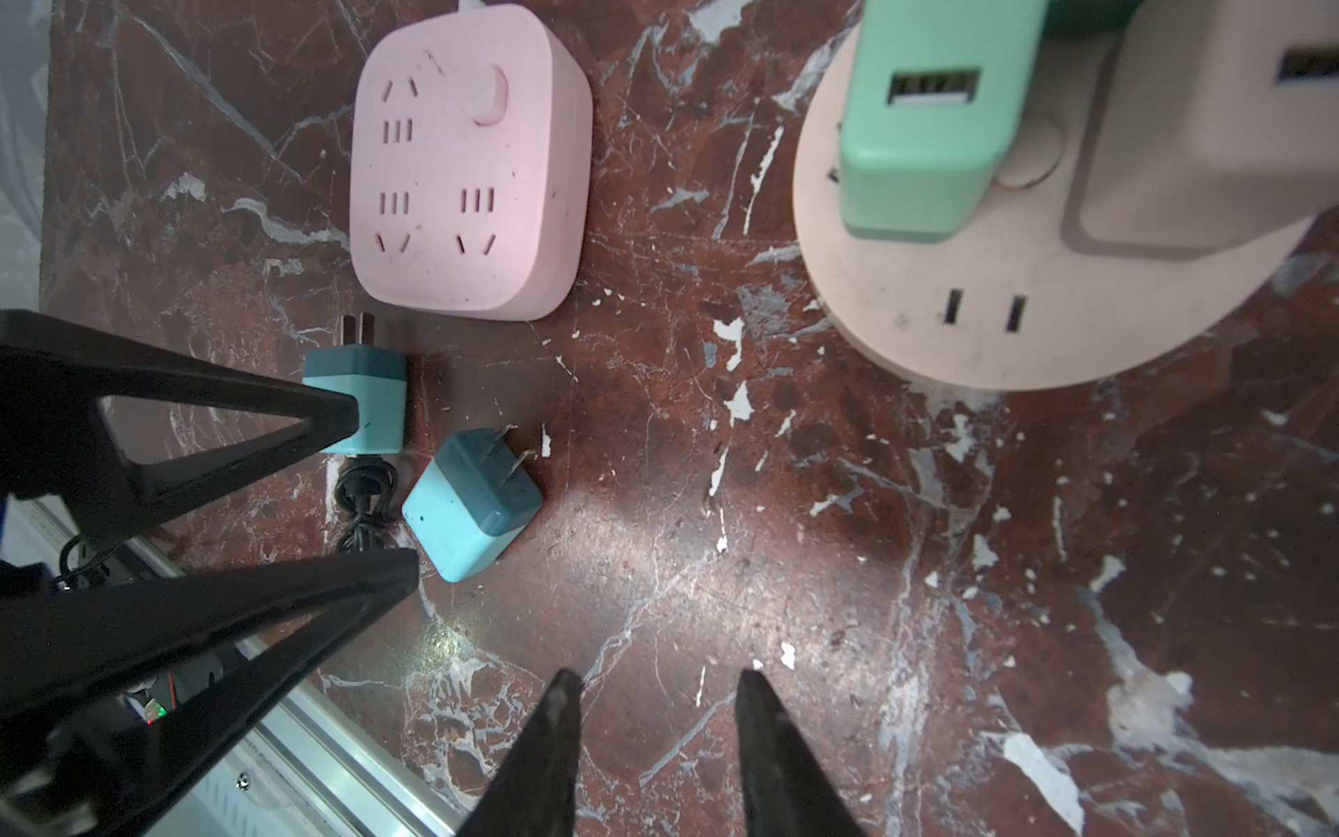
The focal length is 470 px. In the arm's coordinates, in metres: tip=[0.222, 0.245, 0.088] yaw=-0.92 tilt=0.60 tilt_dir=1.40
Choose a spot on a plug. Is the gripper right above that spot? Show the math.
Plug: pixel (471, 503)
Where the gripper would land: (743, 565)
Gap right in the picture ~ -0.097 m
Gap up in the picture ~ 0.019 m
Picture right, in the arm's axes = (cos(yaw), sin(yaw)) = (cos(-0.92), sin(-0.92)) = (0.606, -0.796)
Picture up, in the arm's axes = (-sin(yaw), cos(yaw)) = (0.796, 0.606)
Move = gap right * picture right + gap up * picture up = -0.097 * (0.606, -0.796) + 0.019 * (0.796, 0.606) = (-0.044, 0.089) m
Goal = tip + move = (0.222, 0.245) + (-0.044, 0.089) = (0.178, 0.334) m
Distance to move = sqrt((-0.044)**2 + 0.089**2) = 0.099 m
Lined up (within 0.02 m)? 0.099 >= 0.02, so no
